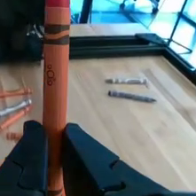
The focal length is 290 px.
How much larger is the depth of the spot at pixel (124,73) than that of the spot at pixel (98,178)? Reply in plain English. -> The extra depth of the spot at pixel (124,73) over the spot at pixel (98,178) is 0.583 m.
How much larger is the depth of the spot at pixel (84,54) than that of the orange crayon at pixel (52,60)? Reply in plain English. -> The extra depth of the spot at pixel (84,54) over the orange crayon at pixel (52,60) is 0.574 m.
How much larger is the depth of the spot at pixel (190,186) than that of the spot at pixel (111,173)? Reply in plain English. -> The extra depth of the spot at pixel (190,186) over the spot at pixel (111,173) is 0.373 m.
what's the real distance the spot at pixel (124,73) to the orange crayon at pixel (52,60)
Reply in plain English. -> The actual distance between the spot at pixel (124,73) and the orange crayon at pixel (52,60) is close to 0.564 m.
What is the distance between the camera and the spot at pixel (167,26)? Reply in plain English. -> Along the camera's viewing axis, the spot at pixel (167,26) is 3.281 m out.
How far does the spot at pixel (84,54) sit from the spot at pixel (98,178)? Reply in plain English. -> Measured point to point, the spot at pixel (98,178) and the spot at pixel (84,54) are 0.611 m apart.
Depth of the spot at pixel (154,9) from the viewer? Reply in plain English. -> Seen from the camera, the spot at pixel (154,9) lies at a depth of 3.578 m.
